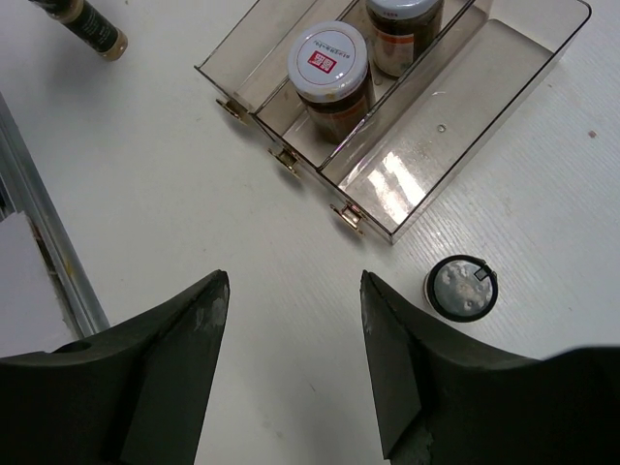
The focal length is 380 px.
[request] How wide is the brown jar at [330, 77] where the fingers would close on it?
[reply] about 0.056 metres
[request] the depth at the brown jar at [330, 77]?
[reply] about 0.275 metres
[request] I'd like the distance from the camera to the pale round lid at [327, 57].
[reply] about 0.279 metres
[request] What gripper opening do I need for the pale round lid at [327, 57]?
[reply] about 0.060 metres
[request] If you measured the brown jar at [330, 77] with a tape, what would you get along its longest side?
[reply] about 0.082 metres
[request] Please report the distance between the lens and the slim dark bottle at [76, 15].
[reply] about 0.390 metres
